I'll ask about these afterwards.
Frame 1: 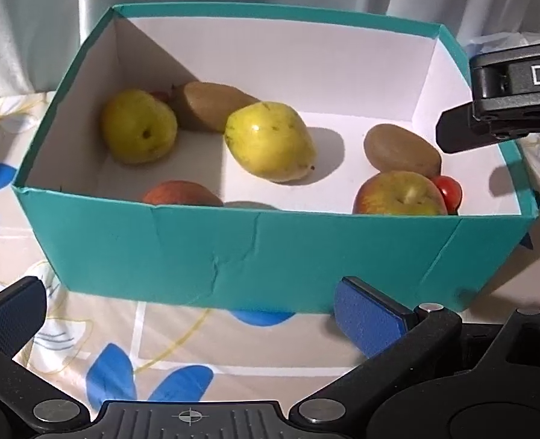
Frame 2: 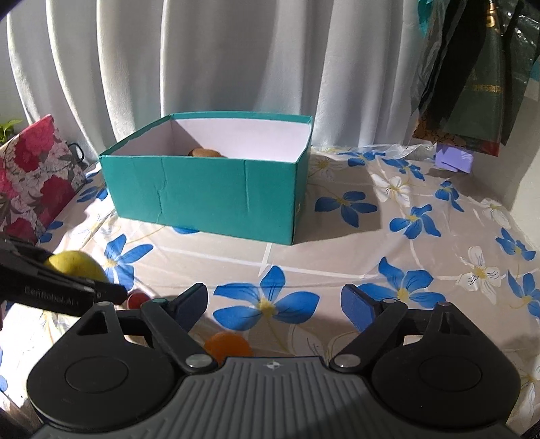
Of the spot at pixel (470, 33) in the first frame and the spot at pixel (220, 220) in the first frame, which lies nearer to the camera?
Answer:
The spot at pixel (220, 220) in the first frame.
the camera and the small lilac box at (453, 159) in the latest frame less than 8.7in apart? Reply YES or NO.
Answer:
NO.
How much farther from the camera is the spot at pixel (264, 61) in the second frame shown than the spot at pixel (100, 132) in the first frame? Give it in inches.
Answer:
4.0in.
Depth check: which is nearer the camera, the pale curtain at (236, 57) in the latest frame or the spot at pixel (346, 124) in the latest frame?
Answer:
The pale curtain at (236, 57) in the latest frame.
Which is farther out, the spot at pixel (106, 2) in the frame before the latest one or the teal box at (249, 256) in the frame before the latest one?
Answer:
The spot at pixel (106, 2) in the frame before the latest one.
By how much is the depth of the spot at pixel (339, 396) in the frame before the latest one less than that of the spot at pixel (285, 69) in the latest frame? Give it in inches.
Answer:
15.1in.
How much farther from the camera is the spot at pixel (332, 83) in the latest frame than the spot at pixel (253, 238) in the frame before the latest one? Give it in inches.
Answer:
9.7in.
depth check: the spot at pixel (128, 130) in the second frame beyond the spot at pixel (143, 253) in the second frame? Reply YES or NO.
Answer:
YES.
